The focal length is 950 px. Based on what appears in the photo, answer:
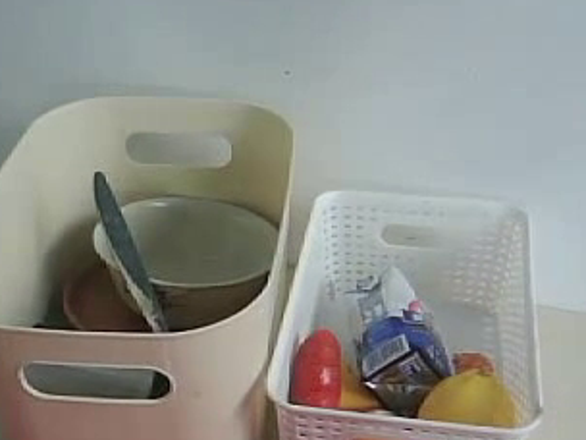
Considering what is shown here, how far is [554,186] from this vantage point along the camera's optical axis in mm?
640

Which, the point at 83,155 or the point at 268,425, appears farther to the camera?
the point at 83,155

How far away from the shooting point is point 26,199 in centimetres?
63.2

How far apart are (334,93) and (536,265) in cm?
19.1

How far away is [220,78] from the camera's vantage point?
668 millimetres

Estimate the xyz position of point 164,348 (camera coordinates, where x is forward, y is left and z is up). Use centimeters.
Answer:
(47.2, 6.4, -6.4)

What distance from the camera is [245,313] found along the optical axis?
0.49 meters

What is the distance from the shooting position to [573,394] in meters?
0.62

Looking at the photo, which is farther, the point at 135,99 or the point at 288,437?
the point at 135,99

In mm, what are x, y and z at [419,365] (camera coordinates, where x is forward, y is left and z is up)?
(566, -76, -88)

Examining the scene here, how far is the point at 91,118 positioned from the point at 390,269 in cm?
23.8

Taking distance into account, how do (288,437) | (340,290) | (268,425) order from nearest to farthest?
(288,437)
(268,425)
(340,290)

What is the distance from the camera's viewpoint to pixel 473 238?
2.187ft

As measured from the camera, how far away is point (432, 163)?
0.66m

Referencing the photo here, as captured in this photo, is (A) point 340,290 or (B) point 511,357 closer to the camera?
(B) point 511,357

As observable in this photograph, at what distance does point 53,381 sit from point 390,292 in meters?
0.23

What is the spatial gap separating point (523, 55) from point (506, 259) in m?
0.14

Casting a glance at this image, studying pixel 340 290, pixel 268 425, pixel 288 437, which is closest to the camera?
pixel 288 437

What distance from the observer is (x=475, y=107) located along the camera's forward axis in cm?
62.3

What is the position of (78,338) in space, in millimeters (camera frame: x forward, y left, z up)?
(473, 107, -59)

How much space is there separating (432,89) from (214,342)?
0.800 ft

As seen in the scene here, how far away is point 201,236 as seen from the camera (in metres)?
0.70

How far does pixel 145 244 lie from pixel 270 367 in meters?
0.21
